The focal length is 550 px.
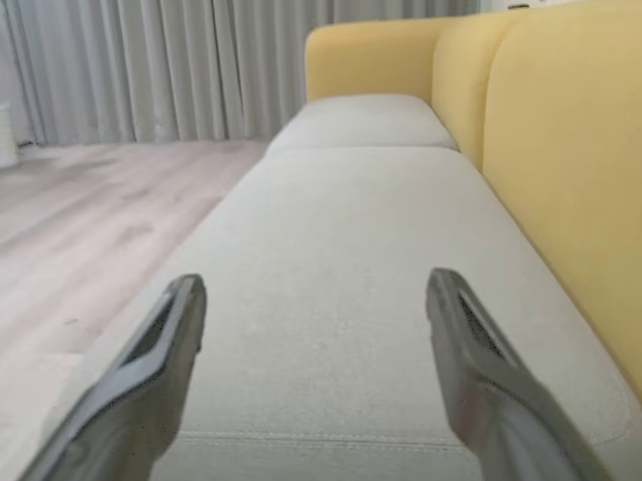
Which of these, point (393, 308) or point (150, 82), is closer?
point (393, 308)

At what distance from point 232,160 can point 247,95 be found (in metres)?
0.730

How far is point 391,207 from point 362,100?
1.464m

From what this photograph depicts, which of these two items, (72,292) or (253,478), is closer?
(253,478)

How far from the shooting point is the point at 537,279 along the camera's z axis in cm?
67.7

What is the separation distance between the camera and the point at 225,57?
345.0 cm

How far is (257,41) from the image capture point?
340.7cm

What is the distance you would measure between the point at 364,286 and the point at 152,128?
333.3cm

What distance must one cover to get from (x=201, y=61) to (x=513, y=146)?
2816 millimetres

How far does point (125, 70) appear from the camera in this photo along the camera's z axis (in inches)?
138.64

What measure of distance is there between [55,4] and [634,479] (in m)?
3.911

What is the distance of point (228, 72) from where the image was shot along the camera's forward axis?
3482 mm

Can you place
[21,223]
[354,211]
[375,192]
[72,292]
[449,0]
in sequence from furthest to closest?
[449,0] > [21,223] > [72,292] > [375,192] > [354,211]

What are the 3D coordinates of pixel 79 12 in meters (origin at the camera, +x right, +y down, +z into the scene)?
(-1.523, -1.436, 3.415)

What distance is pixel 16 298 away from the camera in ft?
4.919

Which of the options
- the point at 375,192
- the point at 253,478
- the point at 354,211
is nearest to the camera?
the point at 253,478

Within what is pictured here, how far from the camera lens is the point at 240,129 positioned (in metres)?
3.599

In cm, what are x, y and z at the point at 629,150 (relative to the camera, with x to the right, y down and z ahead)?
(32.4, -9.5, 58.2)

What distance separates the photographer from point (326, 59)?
103.56 inches

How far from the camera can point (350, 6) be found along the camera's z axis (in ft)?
10.808

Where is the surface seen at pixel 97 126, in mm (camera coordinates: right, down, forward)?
(-1508, -764, 3656)

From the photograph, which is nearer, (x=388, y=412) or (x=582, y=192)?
(x=388, y=412)

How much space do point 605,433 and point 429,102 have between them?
224.2cm
